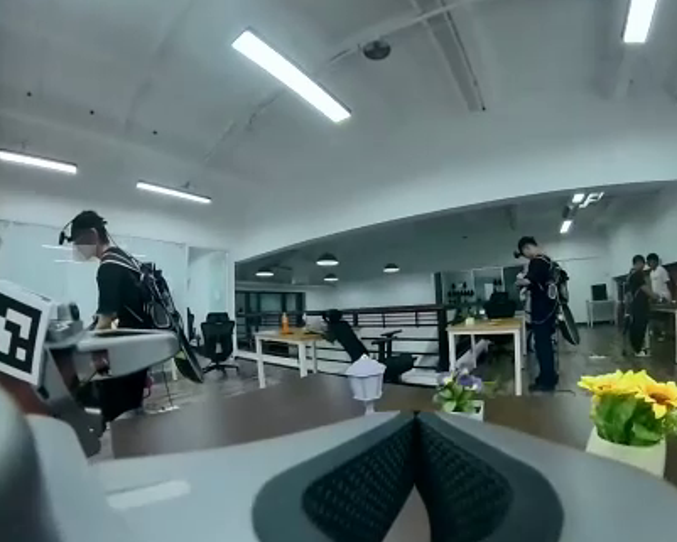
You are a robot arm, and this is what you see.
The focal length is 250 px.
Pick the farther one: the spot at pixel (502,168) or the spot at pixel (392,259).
The spot at pixel (392,259)
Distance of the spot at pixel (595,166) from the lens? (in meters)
1.52 metres
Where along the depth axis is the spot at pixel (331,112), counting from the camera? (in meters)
2.23 metres
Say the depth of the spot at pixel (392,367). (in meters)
2.22 metres
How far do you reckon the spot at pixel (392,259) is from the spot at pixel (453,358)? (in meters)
3.06 metres
